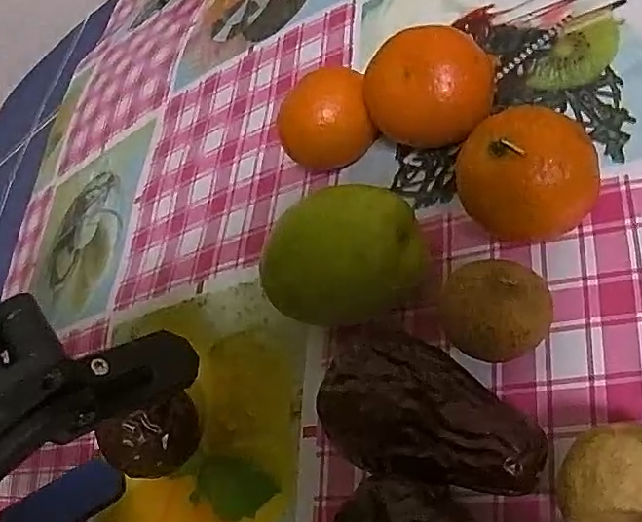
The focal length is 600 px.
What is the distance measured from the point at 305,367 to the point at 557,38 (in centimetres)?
13.4

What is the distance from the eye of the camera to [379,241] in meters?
0.146

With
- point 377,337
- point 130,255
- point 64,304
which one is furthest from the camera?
point 64,304

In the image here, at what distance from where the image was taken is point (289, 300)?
0.161 m

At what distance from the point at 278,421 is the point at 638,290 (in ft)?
0.362

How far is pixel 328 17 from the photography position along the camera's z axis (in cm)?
25.7

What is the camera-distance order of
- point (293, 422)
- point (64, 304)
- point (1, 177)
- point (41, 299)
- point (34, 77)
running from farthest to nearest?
point (34, 77), point (1, 177), point (41, 299), point (64, 304), point (293, 422)

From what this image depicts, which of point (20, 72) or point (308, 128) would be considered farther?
point (20, 72)

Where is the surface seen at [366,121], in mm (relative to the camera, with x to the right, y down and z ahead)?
(13, -45, 188)

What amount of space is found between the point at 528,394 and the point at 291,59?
0.613 feet

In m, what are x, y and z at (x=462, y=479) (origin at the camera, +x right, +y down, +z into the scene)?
(0.030, 0.046, 0.119)

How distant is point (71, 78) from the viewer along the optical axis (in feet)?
1.614

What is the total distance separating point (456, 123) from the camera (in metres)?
0.168

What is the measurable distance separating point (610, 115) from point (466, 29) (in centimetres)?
7.1

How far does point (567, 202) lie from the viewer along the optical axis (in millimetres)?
130

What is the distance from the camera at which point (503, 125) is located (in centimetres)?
13.9

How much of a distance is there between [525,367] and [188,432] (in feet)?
0.357

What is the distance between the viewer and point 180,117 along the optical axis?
301 millimetres

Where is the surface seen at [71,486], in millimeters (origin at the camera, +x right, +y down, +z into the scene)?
(-94, 74, 194)

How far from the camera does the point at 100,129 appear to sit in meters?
0.366

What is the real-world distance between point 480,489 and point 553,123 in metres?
0.088

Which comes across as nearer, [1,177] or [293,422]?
[293,422]

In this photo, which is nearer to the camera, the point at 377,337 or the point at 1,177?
the point at 377,337
